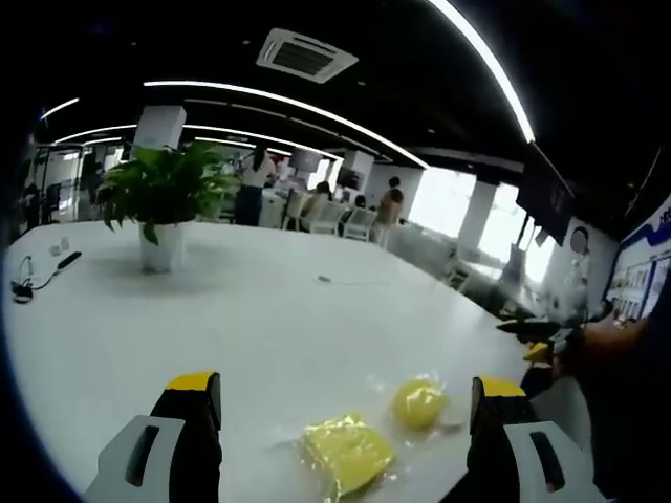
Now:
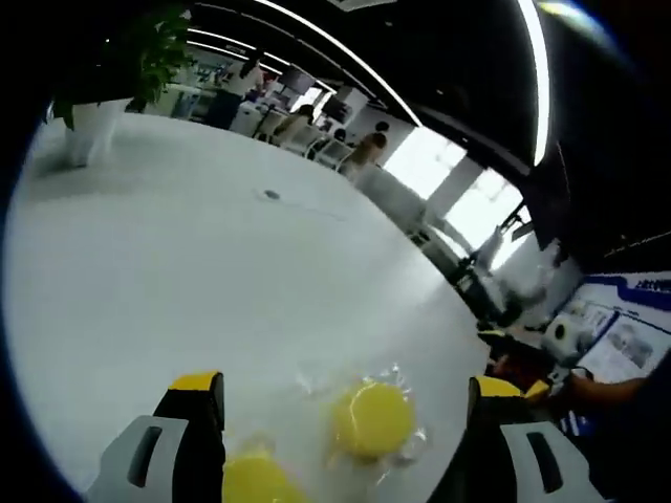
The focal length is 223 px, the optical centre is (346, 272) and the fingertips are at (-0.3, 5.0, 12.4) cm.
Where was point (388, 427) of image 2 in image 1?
[426, 405]
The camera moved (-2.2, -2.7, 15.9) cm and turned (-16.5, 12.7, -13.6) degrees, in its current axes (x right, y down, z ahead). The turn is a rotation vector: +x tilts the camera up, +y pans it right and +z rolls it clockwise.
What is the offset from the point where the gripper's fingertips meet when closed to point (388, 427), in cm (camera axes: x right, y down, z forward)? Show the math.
Match in image 1: (426, 405)
Lens distortion: large, but it mostly cancels out here
With the camera's turn undone = (426, 405) rotated by (16.5, -12.7, 13.6) degrees = (347, 333)
Shift in y = 333 − 427 = -94 px
Pixels from centre = 333 − 272 = 61 px
Depth = (focal length × move down − pixels from centre × move ahead) / shift = (223 × (-2.7) − 61 × 15.9) / (-94) = (-602.1 − 969.9) / (-94) = -1572 / (-94) = 16.7 cm
Right of the camera ≈ 3.8 cm
Down from the camera ≈ 14.2 cm
Offset = (right, down, depth) − fingertips = (3.8, 14.2, 16.7) − (-0.3, 5.0, 12.4) = (4.1, 9.2, 4.3) cm
Would the fingertips close on that exact spot? no
